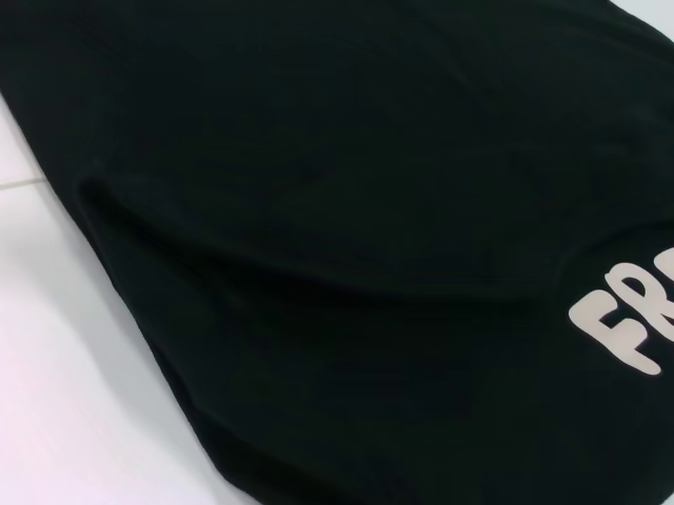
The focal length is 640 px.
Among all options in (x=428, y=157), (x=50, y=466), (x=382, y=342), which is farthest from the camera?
(x=428, y=157)

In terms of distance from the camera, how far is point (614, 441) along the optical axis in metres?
0.26

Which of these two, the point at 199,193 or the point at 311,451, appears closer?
the point at 311,451

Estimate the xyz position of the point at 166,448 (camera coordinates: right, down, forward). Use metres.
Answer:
(-0.057, 0.067, 0.225)

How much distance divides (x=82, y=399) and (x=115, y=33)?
9.51 inches

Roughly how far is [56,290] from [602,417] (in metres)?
0.23

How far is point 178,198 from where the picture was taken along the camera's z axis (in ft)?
0.98

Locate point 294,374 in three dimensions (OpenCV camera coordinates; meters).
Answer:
(-0.014, 0.046, 0.250)

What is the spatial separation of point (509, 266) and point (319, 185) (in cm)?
10.3

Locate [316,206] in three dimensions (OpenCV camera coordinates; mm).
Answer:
(-7, -24, 315)

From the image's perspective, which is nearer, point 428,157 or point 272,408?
point 272,408

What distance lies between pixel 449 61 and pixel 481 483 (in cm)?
31.3

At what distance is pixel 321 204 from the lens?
0.32m

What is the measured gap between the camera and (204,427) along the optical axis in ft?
0.76

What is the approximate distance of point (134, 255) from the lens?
27.3 centimetres

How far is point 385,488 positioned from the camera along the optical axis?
22.5 centimetres

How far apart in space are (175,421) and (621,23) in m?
0.52

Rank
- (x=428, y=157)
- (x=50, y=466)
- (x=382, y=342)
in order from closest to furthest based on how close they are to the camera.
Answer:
(x=50, y=466), (x=382, y=342), (x=428, y=157)

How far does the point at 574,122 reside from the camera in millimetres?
435

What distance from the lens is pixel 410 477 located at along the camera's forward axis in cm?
22.9

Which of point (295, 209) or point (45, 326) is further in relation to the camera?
point (295, 209)

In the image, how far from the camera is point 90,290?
0.858 feet

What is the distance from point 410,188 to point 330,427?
152 millimetres
